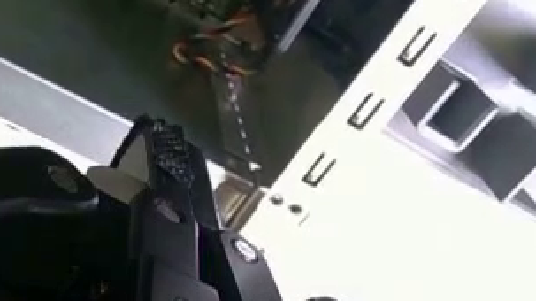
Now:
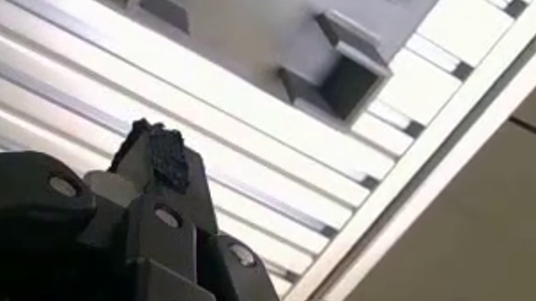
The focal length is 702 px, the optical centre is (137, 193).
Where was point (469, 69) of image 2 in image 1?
out of view
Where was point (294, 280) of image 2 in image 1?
out of view
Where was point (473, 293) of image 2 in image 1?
out of view
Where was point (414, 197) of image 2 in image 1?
out of view
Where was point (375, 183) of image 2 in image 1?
out of view
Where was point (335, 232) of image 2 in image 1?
out of view
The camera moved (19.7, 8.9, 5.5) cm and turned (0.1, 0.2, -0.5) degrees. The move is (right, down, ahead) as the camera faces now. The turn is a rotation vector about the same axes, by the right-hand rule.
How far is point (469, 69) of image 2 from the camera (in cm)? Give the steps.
In image 1: out of view, so can't triangulate
Depth: about 37.4 cm
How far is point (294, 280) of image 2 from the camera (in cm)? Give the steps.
In image 1: out of view, so can't triangulate
Depth: about 45.1 cm
